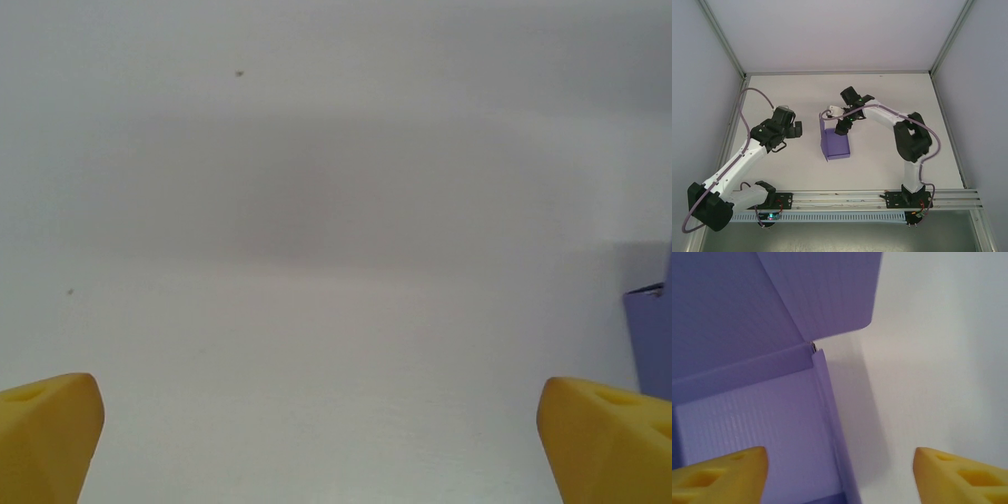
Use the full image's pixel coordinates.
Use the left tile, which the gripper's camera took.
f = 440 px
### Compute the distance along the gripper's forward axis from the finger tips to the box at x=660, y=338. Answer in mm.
105mm

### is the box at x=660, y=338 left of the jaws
No

